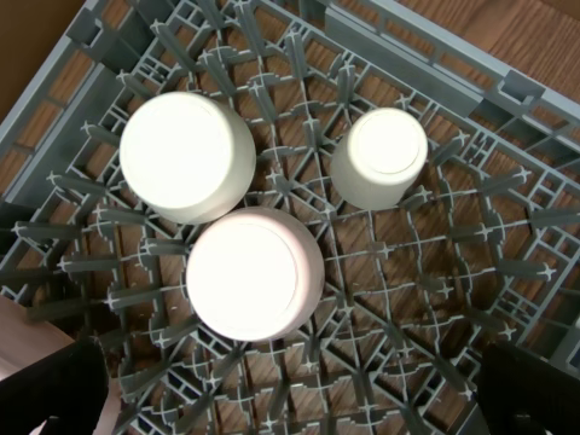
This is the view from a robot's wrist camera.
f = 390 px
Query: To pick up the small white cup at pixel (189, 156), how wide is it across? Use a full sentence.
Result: A grasp on the small white cup at pixel (189, 156) requires a jaw opening of about 11.2 cm.
